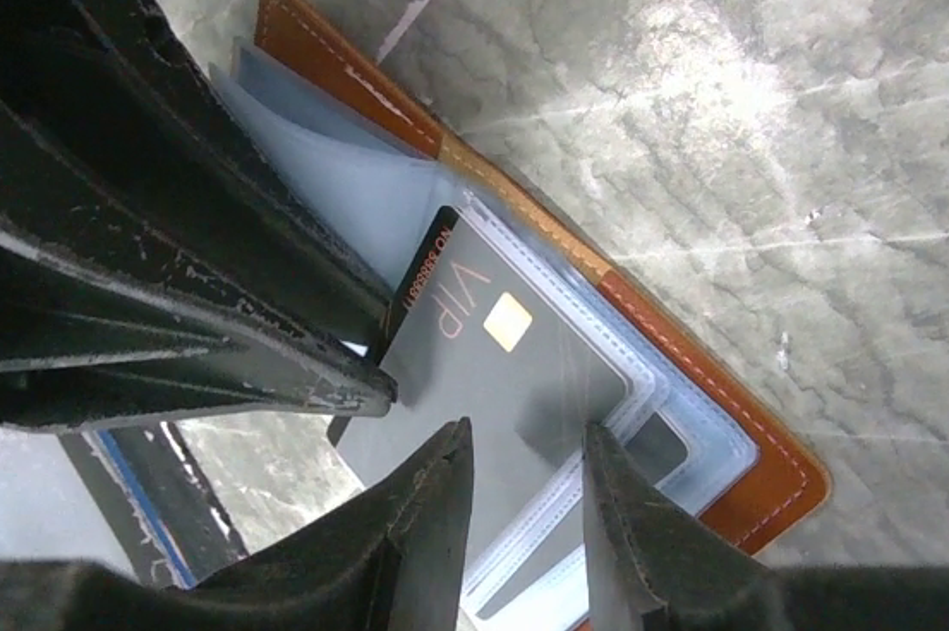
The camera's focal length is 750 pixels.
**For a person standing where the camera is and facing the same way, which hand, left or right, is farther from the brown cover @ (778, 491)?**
Left.

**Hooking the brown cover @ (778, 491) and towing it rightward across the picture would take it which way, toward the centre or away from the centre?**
Away from the centre.

